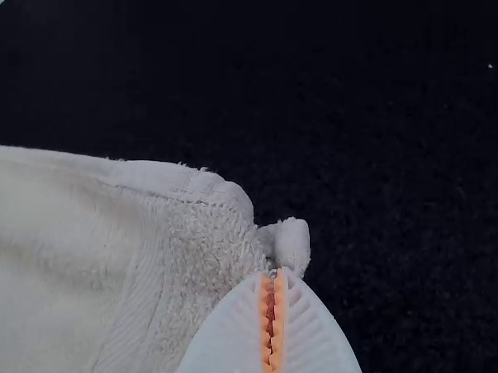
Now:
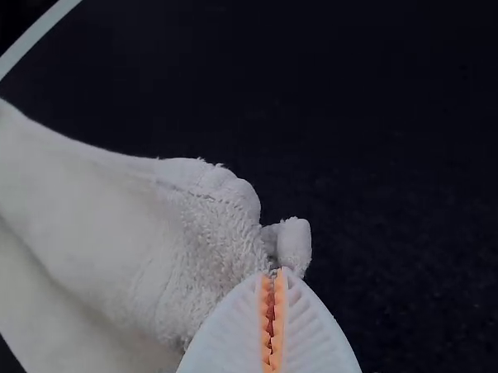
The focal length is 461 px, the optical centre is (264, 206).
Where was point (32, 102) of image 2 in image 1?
out of view
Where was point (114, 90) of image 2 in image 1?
out of view
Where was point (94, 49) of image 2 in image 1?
out of view
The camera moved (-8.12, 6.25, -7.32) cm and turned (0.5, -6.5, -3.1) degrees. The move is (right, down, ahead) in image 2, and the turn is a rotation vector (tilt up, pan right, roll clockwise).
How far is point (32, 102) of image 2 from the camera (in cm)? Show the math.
Same point in image 1: out of view, so can't triangulate
Depth ≈ 48.1 cm
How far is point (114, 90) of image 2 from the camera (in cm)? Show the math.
Same point in image 1: out of view, so can't triangulate
Depth ≈ 41.2 cm
